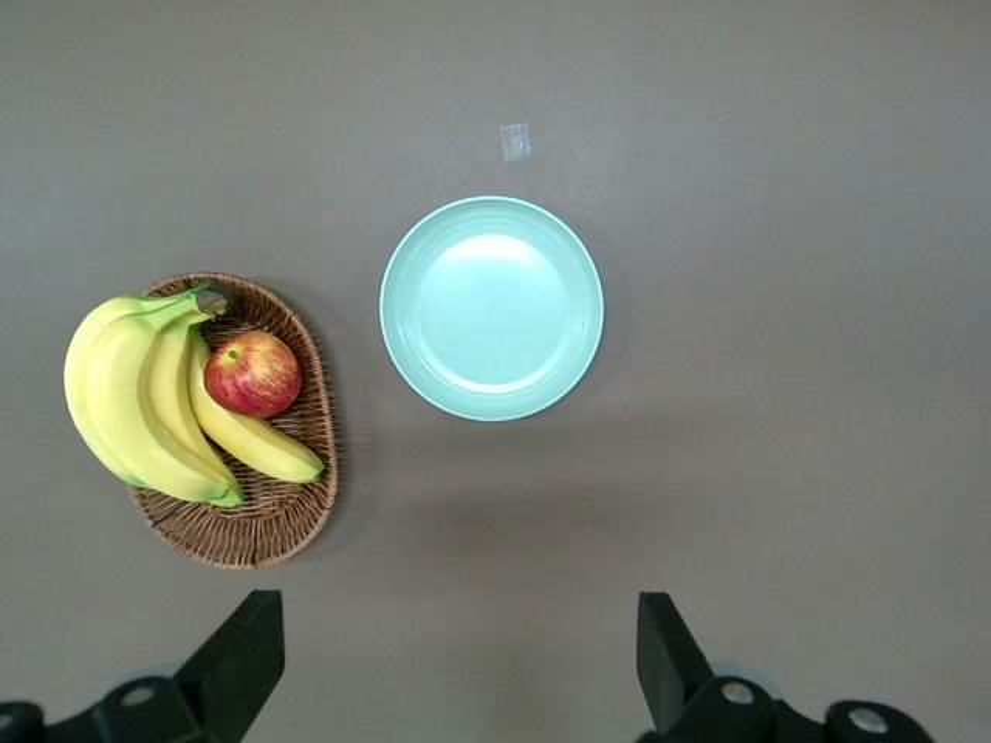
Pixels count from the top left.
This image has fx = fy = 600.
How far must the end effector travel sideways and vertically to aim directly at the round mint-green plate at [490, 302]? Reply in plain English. Roughly 0.0 in right and 3.8 in up.
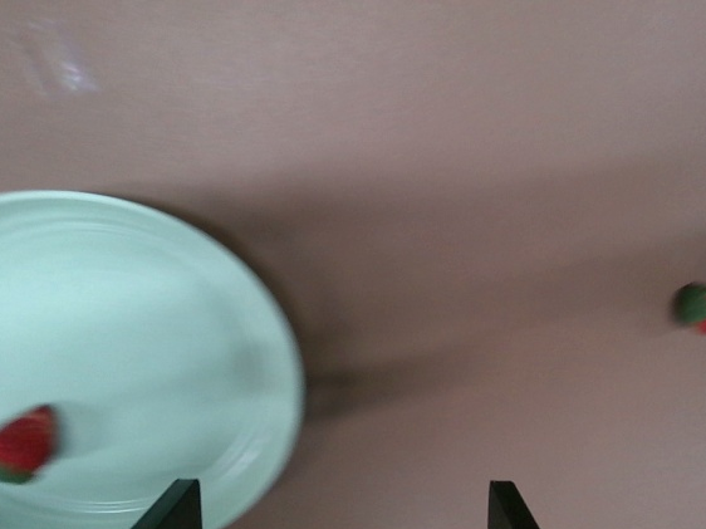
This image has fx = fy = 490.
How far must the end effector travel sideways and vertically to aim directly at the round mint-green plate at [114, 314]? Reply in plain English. Roughly 4.8 in left and 2.0 in up.
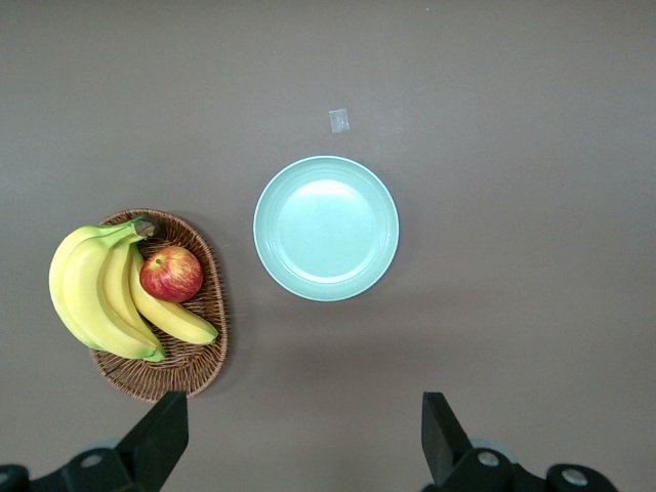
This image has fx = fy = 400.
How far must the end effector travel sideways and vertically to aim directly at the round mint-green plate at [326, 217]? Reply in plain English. Roughly 0.1 in right and 2.9 in up.
